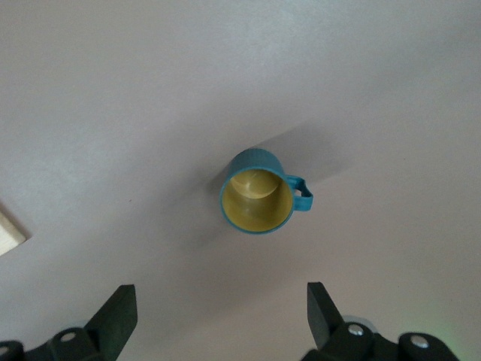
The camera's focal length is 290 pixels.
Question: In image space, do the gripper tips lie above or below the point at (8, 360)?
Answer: above

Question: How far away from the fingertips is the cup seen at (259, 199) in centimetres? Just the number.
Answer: 26.0

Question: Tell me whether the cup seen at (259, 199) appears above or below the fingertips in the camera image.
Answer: above

